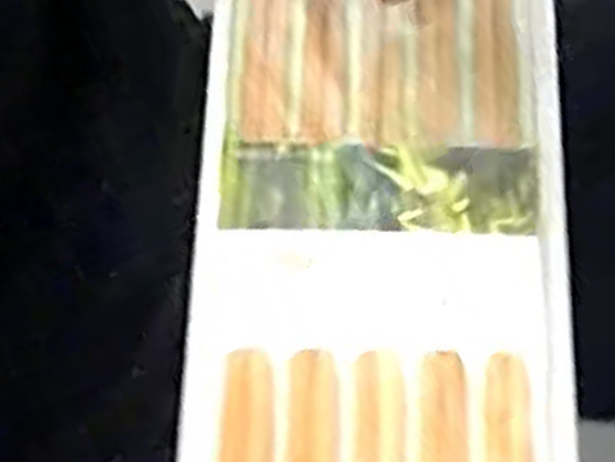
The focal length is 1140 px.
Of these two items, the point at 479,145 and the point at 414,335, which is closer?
the point at 414,335

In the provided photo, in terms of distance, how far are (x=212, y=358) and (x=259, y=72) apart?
0.304 ft

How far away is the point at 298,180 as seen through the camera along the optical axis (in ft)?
1.112

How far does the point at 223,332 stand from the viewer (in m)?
0.323

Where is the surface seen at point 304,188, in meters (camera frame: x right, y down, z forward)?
(0.000, -0.012, 0.337)

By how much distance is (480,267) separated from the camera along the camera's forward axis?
0.324 meters

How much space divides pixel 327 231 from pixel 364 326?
0.031 m

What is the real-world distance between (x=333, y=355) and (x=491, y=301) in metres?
0.047

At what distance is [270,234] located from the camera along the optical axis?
33.0 cm

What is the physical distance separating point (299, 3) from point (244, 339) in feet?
0.385

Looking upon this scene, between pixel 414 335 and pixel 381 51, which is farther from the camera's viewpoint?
pixel 381 51

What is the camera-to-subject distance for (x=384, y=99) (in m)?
0.356

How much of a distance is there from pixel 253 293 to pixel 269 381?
2.7 centimetres

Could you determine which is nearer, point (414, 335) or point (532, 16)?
point (414, 335)

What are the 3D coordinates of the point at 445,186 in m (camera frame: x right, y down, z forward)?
(0.041, -0.013, 0.335)

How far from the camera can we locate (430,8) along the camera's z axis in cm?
37.3

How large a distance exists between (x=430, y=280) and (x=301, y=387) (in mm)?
47

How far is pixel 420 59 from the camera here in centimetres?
36.5

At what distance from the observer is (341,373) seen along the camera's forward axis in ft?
1.022

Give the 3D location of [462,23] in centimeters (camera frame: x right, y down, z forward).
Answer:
(5.0, -6.6, 37.0)

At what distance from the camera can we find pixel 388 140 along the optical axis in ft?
1.136
